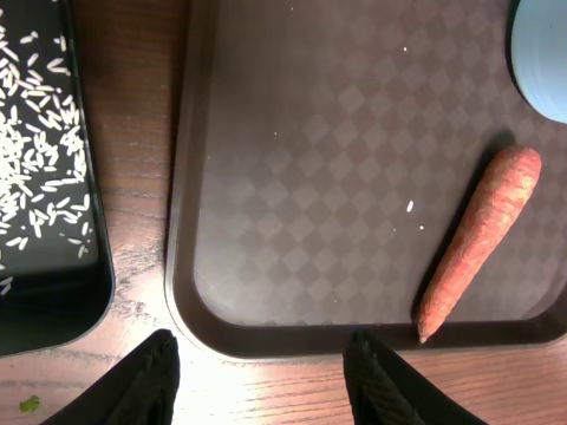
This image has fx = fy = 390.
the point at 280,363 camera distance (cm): 20.8
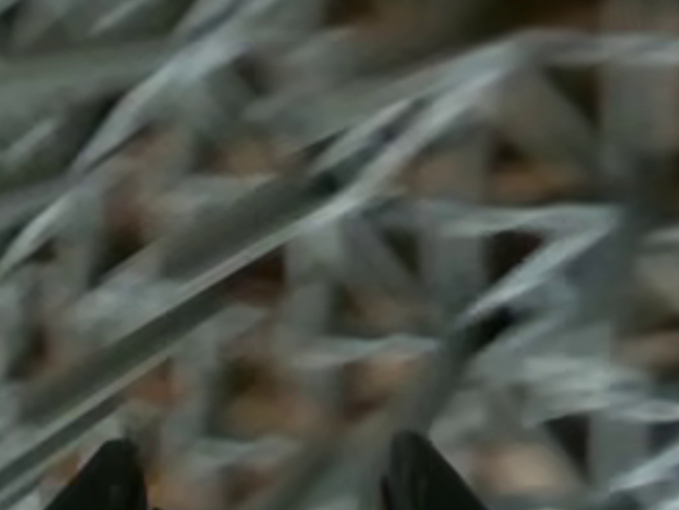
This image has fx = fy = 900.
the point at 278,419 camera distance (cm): 24.5
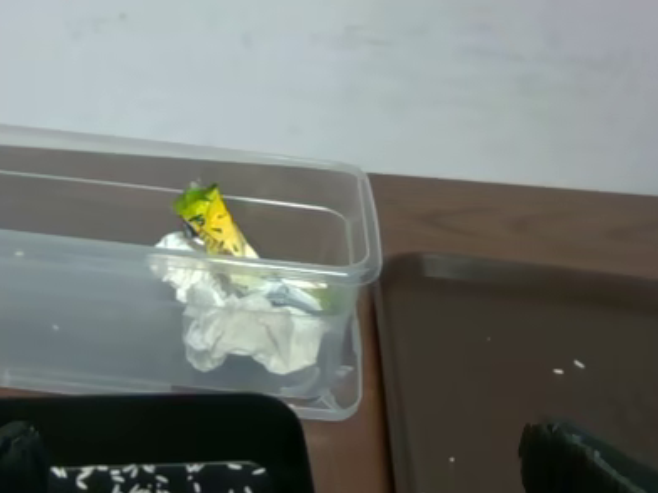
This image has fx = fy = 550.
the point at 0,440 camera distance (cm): 7.8
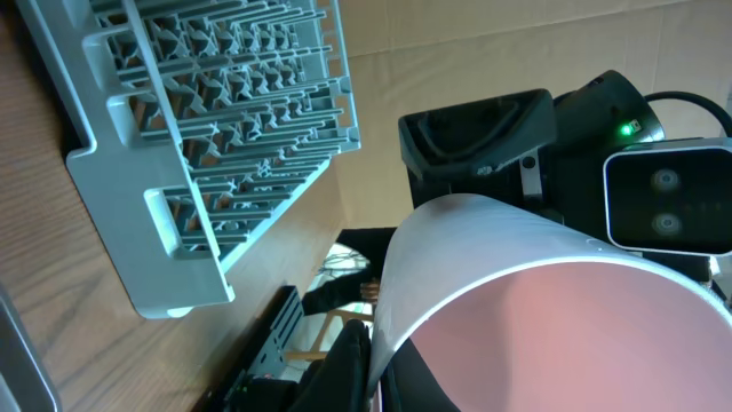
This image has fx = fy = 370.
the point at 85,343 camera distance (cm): 29.3
